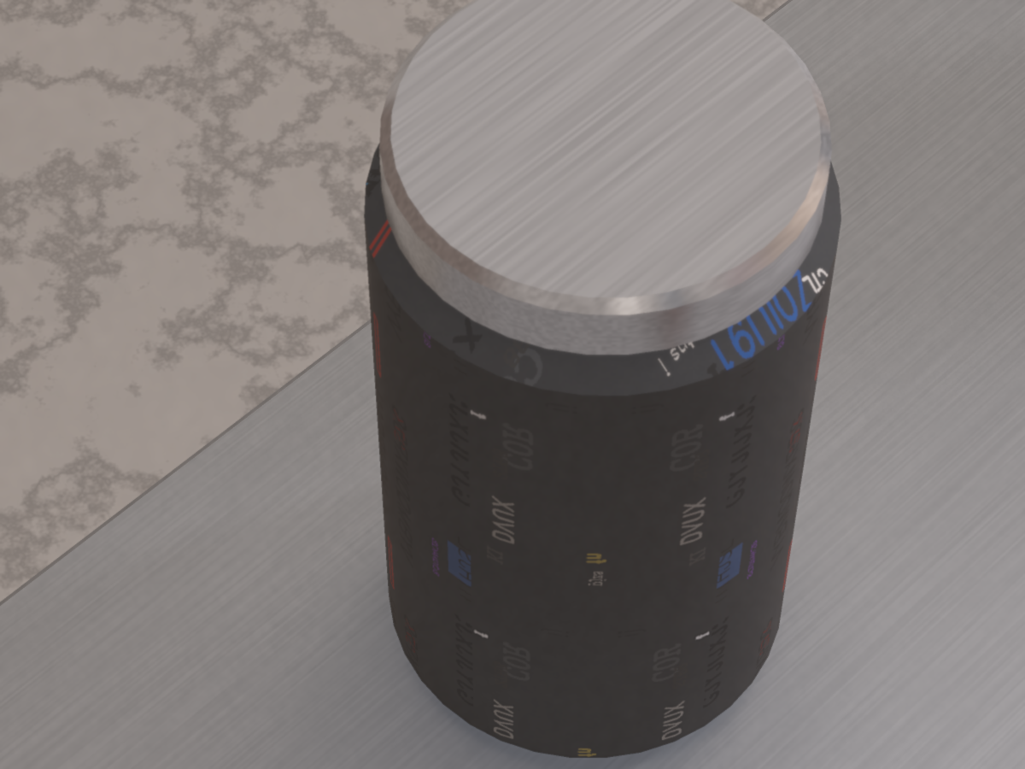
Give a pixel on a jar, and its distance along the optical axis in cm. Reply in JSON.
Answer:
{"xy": [595, 359], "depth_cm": 47.2}

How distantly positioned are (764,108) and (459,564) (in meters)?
0.109

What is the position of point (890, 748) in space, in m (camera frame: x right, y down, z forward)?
(0.078, 0.075, 0.585)

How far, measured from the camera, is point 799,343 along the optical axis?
19.29 inches

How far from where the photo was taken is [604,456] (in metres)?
0.488

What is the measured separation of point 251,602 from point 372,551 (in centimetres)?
2.9

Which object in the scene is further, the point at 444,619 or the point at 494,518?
the point at 444,619

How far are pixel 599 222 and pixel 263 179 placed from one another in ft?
4.522

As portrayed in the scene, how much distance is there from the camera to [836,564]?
0.611 meters

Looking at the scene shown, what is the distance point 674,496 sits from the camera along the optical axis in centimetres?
50.2

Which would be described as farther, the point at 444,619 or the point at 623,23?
the point at 444,619

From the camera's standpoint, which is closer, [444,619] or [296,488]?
[444,619]

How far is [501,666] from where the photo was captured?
55.4cm

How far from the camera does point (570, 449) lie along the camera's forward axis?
48.6cm

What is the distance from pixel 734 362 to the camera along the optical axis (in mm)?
476

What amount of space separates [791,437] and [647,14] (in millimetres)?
82

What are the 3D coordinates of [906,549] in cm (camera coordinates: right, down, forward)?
(8.6, 3.6, 61.3)

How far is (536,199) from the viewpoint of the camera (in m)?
0.471
